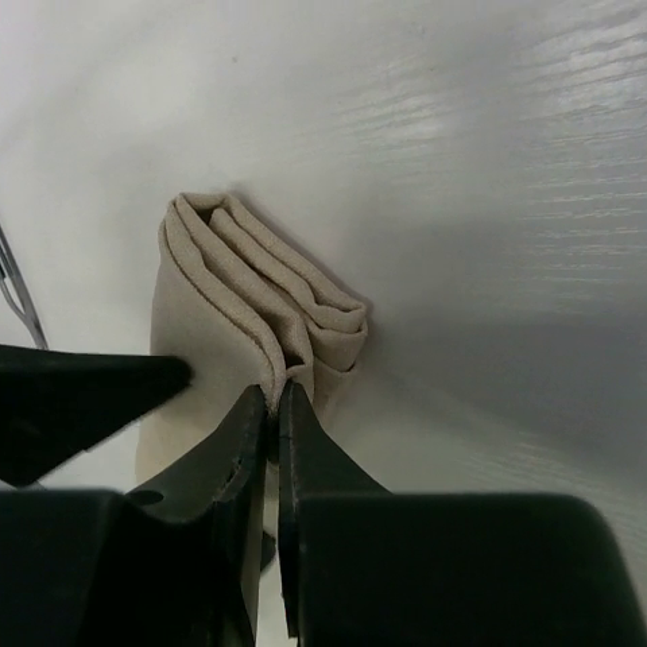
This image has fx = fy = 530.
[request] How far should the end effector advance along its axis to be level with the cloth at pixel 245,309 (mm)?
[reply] Close to 25 mm.
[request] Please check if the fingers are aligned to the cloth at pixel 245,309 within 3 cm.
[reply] yes
